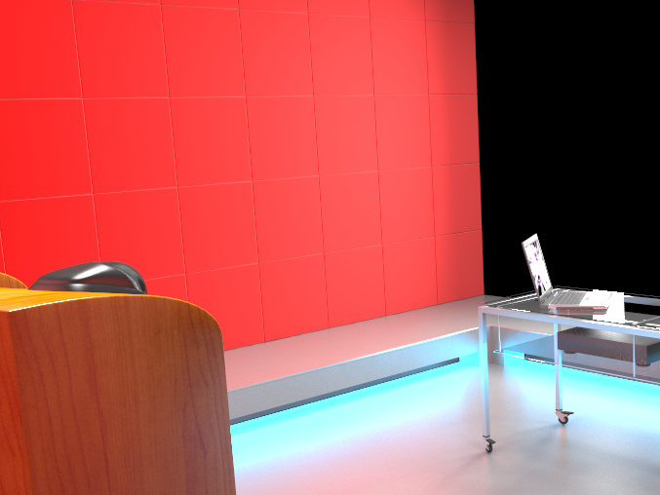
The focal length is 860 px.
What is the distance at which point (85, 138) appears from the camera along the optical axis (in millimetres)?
4634

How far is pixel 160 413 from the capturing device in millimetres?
748

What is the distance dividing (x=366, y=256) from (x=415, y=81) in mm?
1272

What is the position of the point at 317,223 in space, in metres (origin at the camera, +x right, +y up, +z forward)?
(-0.08, 0.15, 5.58)

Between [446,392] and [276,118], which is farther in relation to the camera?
[276,118]

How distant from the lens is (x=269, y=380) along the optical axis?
4448mm

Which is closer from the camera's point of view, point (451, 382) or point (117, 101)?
point (117, 101)

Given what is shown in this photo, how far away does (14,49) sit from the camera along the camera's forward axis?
14.4ft

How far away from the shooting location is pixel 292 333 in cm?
550

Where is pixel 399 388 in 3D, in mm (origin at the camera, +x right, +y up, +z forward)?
(408, -829, 5045)

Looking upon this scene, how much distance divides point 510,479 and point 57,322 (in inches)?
125

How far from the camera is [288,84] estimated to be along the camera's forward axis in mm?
5394

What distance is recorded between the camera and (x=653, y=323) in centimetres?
321

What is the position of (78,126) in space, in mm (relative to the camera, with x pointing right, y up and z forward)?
(-1318, 634, 4610)

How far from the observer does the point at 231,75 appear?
5148 mm

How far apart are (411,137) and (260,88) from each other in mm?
1260

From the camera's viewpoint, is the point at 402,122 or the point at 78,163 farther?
the point at 402,122

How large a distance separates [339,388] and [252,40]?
213cm

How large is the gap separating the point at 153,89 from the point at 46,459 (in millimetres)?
4398

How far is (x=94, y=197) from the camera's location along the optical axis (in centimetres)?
468

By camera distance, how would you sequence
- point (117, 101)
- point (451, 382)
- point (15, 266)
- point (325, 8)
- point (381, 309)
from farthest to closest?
point (381, 309), point (325, 8), point (451, 382), point (117, 101), point (15, 266)

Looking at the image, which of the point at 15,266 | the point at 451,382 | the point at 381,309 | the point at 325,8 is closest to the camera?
the point at 15,266

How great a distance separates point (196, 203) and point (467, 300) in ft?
7.59
